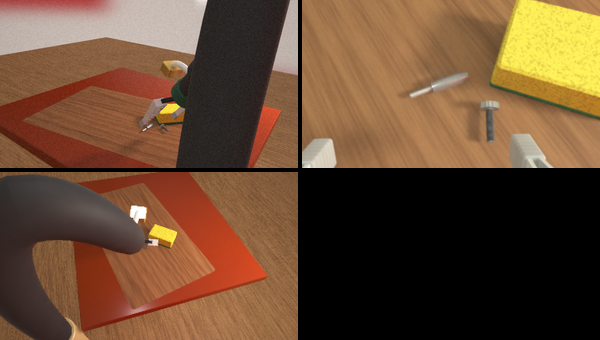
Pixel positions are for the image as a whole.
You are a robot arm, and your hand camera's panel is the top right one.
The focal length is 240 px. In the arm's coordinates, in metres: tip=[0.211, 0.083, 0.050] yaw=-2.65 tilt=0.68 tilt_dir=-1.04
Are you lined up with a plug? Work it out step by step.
Plug: pixel (443, 83)
Going straight down, the gripper lands at: (431, 157)
Gap right in the image ≈ 0.011 m
Gap up in the image ≈ 0.052 m
Image right, in the arm's axes = (cos(yaw), sin(yaw)) = (cos(-2.65), sin(-2.65)) = (-0.882, -0.472)
Image up, in the arm's axes = (-sin(yaw), cos(yaw)) = (0.472, -0.882)
Move = gap right · image right + gap up · image up = 0.011 · (-0.882, -0.472) + 0.052 · (0.472, -0.882) = (0.015, -0.051) m
Target = tip + move = (0.211, 0.083) + (0.015, -0.051) = (0.226, 0.032) m
Length of the move = √(0.015² + (-0.051)²) = 0.053 m
Lined up (within 0.02 m)? 0.053 ≥ 0.02, so no
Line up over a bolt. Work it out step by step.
Bolt: pixel (489, 118)
Going straight down, the gripper lands at: (431, 157)
Gap right in the image ≈ 0.044 m
Gap up in the image ≈ 0.024 m
Image right, in the arm's axes = (cos(yaw), sin(yaw)) = (cos(-2.65), sin(-2.65)) = (-0.882, -0.472)
Image up, in the arm's axes = (-sin(yaw), cos(yaw)) = (0.472, -0.882)
Move = gap right · image right + gap up · image up = 0.044 · (-0.882, -0.472) + 0.024 · (0.472, -0.882) = (-0.027, -0.042) m
Target = tip + move = (0.211, 0.083) + (-0.027, -0.042) = (0.184, 0.041) m
Length of the move = √((-0.027)² + (-0.042)²) = 0.050 m
Already lined up (within 0.02 m)? 0.050 ≥ 0.02, so no
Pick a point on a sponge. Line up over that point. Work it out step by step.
Sponge: pixel (575, 61)
Going straight down, the gripper lands at: (431, 157)
Gap right in the image ≈ 0.096 m
Gap up in the image ≈ 0.053 m
Image right, in the arm's axes = (cos(yaw), sin(yaw)) = (cos(-2.65), sin(-2.65)) = (-0.882, -0.472)
Image up, in the arm's axes = (-sin(yaw), cos(yaw)) = (0.472, -0.882)
Move = gap right · image right + gap up · image up = 0.096 · (-0.882, -0.472) + 0.053 · (0.472, -0.882) = (-0.060, -0.092) m
Target = tip + move = (0.211, 0.083) + (-0.060, -0.092) = (0.151, -0.009) m
Length of the move = √((-0.060)² + (-0.092)²) = 0.110 m
Already lined up (within 0.02 m)? 0.110 ≥ 0.02, so no
